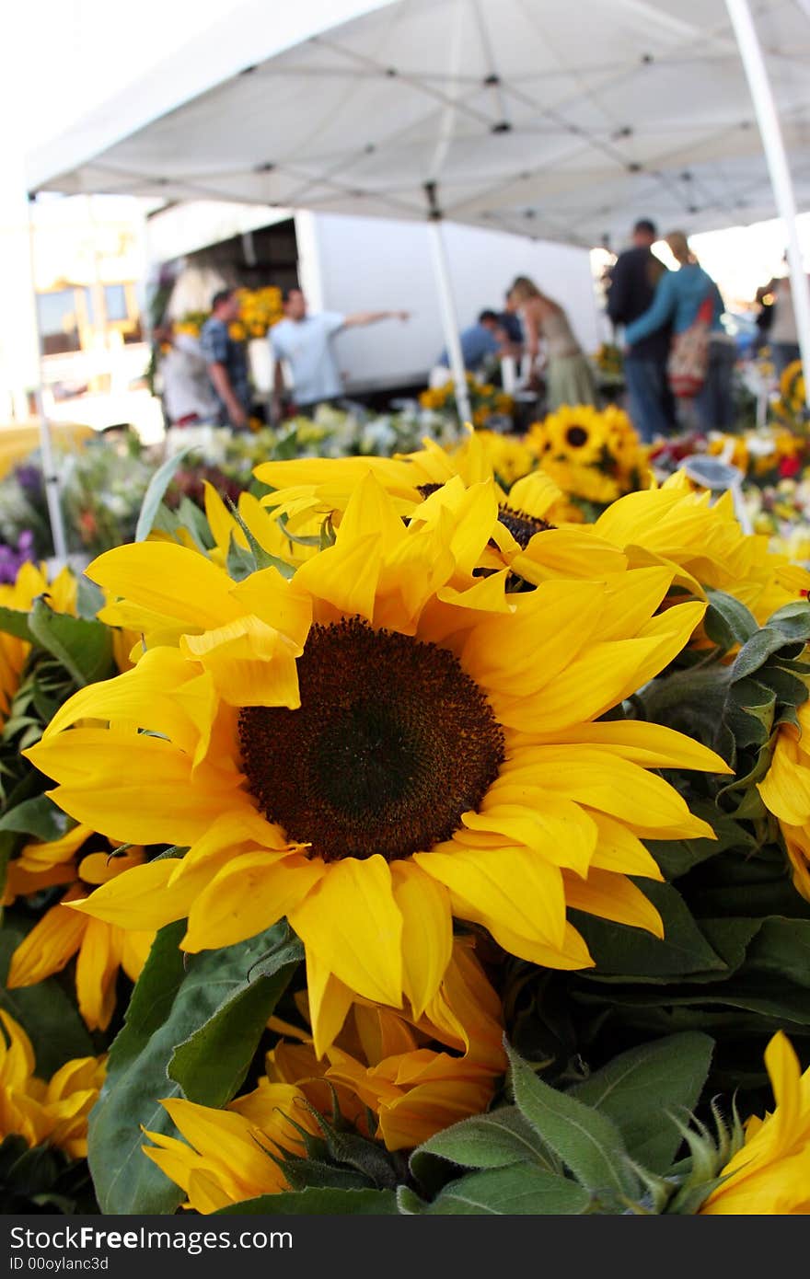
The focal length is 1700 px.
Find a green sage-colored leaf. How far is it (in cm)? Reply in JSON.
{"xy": [150, 1058], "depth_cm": 46.9}
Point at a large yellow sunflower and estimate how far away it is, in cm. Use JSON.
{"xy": [380, 753], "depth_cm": 46.7}
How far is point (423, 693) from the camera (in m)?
0.47
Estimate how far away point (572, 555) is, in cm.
46.4
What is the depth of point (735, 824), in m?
0.47
